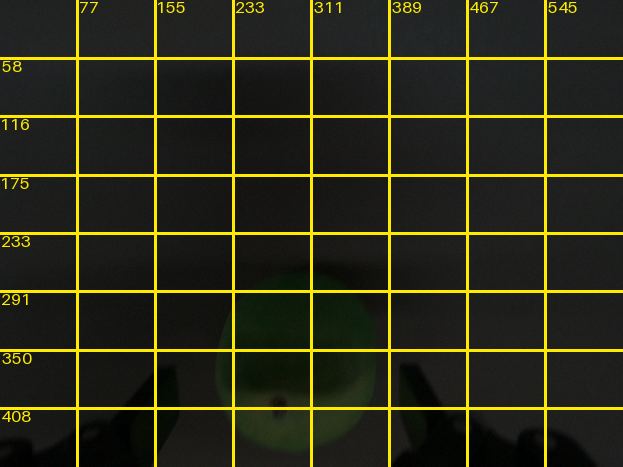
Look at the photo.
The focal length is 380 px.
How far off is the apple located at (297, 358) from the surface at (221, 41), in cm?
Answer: Best guess: 14.1 centimeters.
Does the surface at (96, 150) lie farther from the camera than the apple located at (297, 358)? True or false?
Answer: True.
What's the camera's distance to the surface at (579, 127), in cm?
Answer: Looks like 16.9 centimeters.
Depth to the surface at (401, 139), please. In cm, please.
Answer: Roughly 17.7 centimeters.
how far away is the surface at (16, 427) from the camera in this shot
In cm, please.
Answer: Looks like 27.0 centimeters.
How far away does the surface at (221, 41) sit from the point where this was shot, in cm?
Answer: Depth: 16.5 centimeters.
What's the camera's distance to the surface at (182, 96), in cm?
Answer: Maybe 17.5 centimeters.
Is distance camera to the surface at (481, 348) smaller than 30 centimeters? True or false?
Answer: True.
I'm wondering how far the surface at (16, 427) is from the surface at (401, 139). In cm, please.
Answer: 32.9 centimeters or so.
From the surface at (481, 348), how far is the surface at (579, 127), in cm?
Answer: ~12.8 centimeters
